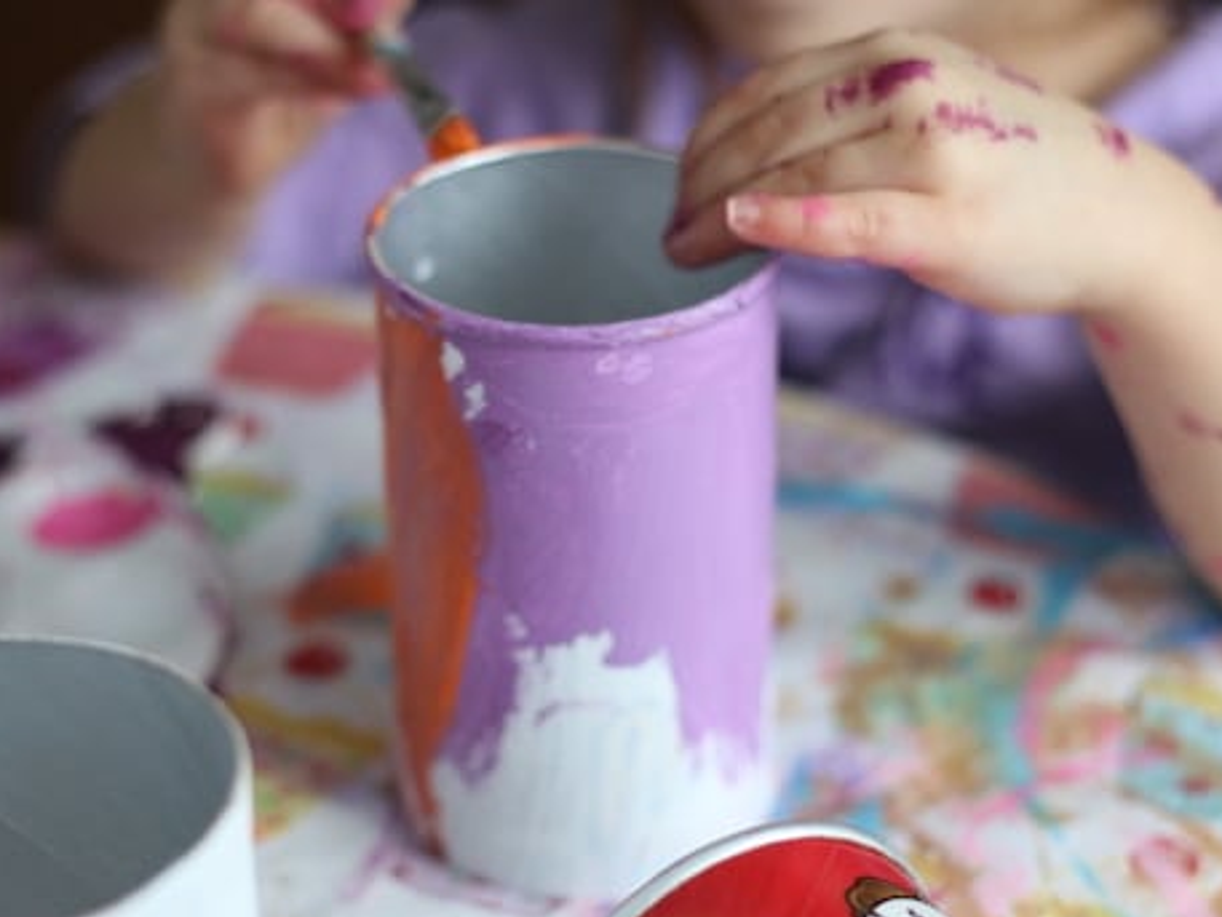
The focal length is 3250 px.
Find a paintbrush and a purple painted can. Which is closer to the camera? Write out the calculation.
Paintbrush: at (423, 97), depth ≈ 66.2 cm
Purple painted can: at (573, 519), depth ≈ 57.4 cm
Comparison: 57.4 < 66.2
Closer: purple painted can
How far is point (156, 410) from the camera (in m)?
0.76
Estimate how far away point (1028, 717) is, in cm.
65.5
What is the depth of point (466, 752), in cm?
60.3
